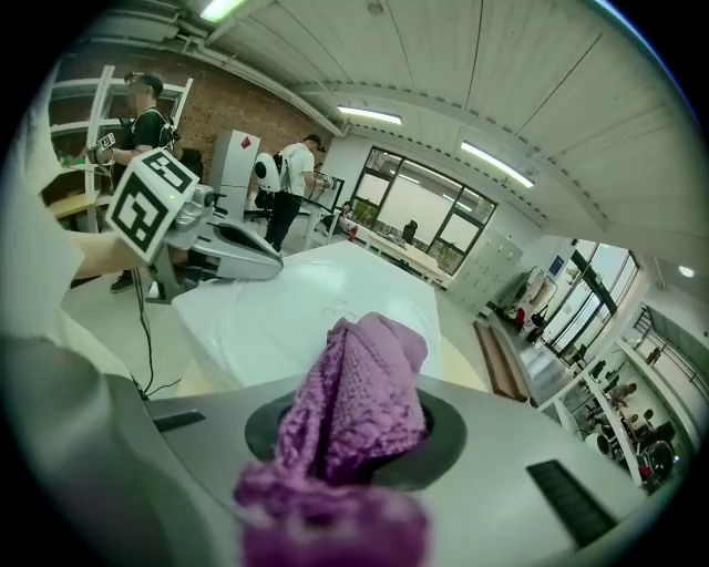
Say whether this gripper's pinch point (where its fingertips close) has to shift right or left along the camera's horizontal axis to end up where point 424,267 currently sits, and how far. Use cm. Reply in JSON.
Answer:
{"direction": "right", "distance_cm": 84.3}

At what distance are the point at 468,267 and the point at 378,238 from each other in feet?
8.231

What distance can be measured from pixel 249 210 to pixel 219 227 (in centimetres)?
365.0

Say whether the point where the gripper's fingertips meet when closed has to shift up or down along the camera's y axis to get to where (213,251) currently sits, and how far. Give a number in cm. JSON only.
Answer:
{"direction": "up", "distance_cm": 8.7}

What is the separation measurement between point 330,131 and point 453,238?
13.860ft

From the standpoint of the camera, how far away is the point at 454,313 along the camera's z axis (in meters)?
3.146

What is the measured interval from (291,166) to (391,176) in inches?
127.88

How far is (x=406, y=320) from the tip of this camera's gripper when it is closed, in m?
0.182

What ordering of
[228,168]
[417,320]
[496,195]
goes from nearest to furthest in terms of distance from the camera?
1. [417,320]
2. [228,168]
3. [496,195]

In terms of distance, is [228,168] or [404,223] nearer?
[228,168]

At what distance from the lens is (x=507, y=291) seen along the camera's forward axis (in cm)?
328.4

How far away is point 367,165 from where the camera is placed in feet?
13.218

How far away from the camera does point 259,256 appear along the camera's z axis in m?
0.185

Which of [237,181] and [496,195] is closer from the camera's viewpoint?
[237,181]

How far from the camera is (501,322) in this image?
10.288 feet

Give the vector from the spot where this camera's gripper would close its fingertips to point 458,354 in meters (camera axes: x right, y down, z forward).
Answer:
(0.474, 0.275, 0.581)

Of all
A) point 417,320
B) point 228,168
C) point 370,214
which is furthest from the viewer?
point 370,214

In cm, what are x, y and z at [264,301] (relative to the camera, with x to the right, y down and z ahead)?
(-10.9, 1.9, 17.8)

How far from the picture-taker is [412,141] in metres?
3.146

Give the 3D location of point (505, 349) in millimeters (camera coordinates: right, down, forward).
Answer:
(2668, 1166, 2346)

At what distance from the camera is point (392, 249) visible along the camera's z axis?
208.2 cm

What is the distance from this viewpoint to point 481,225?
351.1 centimetres

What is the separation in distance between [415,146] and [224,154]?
3902 millimetres

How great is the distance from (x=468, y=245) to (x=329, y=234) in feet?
11.340

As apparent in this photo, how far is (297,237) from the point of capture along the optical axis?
3071mm

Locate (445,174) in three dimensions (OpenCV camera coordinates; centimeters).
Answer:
(212.0, -271.1, 336.6)

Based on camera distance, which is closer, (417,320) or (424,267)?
(417,320)
